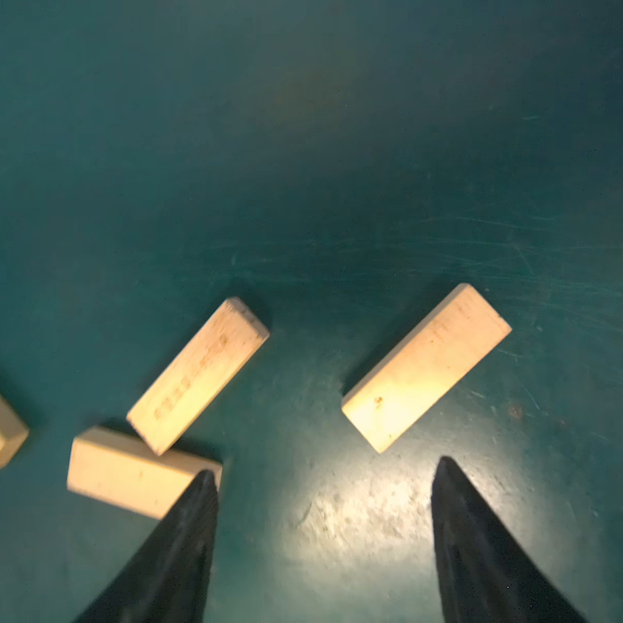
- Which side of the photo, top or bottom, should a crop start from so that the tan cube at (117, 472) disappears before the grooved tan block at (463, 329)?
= bottom
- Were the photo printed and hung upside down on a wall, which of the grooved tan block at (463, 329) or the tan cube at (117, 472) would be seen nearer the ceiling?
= the tan cube
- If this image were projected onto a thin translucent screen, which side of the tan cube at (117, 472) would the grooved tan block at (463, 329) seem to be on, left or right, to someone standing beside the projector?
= right
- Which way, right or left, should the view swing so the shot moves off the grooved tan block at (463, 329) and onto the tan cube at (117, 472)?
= left
